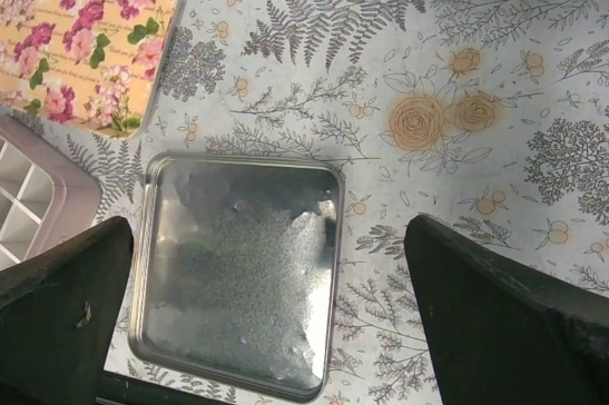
- Assuming grippers parked at each side edge of the image and the closer one picks things up, will the right gripper pick up the pink gridded box located at (41,193)?
= no
- To reach the pink gridded box located at (41,193) from the image centre, should the gripper move towards or away from the image's left edge?
= towards
